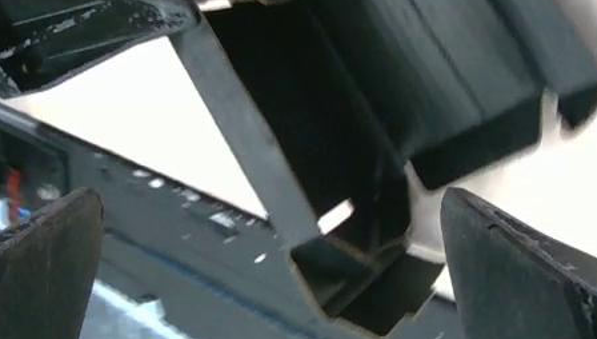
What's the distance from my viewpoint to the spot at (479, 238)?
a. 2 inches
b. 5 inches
b
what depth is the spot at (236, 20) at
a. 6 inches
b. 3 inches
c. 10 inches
c
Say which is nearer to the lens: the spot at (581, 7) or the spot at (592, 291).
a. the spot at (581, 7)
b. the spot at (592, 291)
b
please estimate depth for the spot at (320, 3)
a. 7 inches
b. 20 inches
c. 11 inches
c
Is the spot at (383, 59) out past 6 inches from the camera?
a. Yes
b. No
a
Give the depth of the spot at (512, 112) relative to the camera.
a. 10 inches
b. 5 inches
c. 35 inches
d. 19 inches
a
